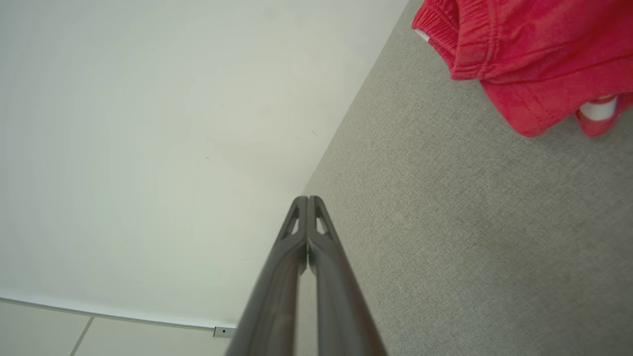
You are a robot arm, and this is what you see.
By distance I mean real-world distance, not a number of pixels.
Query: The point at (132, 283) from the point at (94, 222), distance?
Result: 30.4 centimetres
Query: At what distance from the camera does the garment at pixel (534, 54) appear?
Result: 11.2 centimetres
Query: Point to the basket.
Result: I can't tell, because I don't see any basket.
